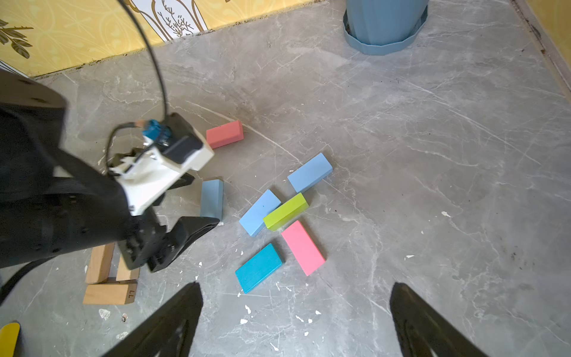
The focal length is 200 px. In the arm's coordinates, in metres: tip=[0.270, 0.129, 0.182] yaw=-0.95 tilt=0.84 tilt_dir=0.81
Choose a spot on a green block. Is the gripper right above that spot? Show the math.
Green block: at (285, 211)
Going straight down, the gripper lands at: (320, 273)
Offset right in the picture ≈ -0.040 m
Offset up in the picture ≈ 0.070 m
Picture right, in the arm's axes = (cos(yaw), sin(yaw)) = (cos(-0.95), sin(-0.95)) = (0.582, -0.813)
Picture up, in the arm's axes = (-sin(yaw), cos(yaw)) = (0.813, 0.582)
Move = offset right × picture right + offset up × picture up = -0.040 × (0.582, -0.813) + 0.070 × (0.813, 0.582) = (0.034, 0.073) m
Target = tip + move = (0.270, 0.129) + (0.034, 0.073) = (0.304, 0.202) m
Distance to move = √(0.034² + 0.073²) = 0.081 m
Lined up (within 0.02 m)? 0.081 ≥ 0.02, so no
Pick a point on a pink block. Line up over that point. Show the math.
Pink block: at (302, 246)
Going straight down, the gripper lands at: (320, 273)
Offset right in the picture ≈ -0.021 m
Offset up in the picture ≈ 0.030 m
Picture right, in the arm's axes = (cos(yaw), sin(yaw)) = (cos(-0.95), sin(-0.95)) = (0.582, -0.813)
Picture up, in the arm's axes = (-sin(yaw), cos(yaw)) = (0.813, 0.582)
Move = offset right × picture right + offset up × picture up = -0.021 × (0.582, -0.813) + 0.030 × (0.813, 0.582) = (0.012, 0.035) m
Target = tip + move = (0.270, 0.129) + (0.012, 0.035) = (0.282, 0.164) m
Distance to move = √(0.012² + 0.035²) = 0.037 m
Lined up before moving (within 0.02 m)? 0.037 ≥ 0.02, so no
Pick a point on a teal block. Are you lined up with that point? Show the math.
Teal block: at (258, 267)
Going straight down, the gripper lands at: (320, 273)
Offset right in the picture ≈ -0.077 m
Offset up in the picture ≈ 0.006 m
Picture right, in the arm's axes = (cos(yaw), sin(yaw)) = (cos(-0.95), sin(-0.95)) = (0.582, -0.813)
Picture up, in the arm's axes = (-sin(yaw), cos(yaw)) = (0.813, 0.582)
Move = offset right × picture right + offset up × picture up = -0.077 × (0.582, -0.813) + 0.006 × (0.813, 0.582) = (-0.040, 0.066) m
Target = tip + move = (0.270, 0.129) + (-0.040, 0.066) = (0.230, 0.195) m
Distance to move = √((-0.040)² + 0.066²) = 0.077 m
Lined up (within 0.02 m)? 0.077 ≥ 0.02, so no
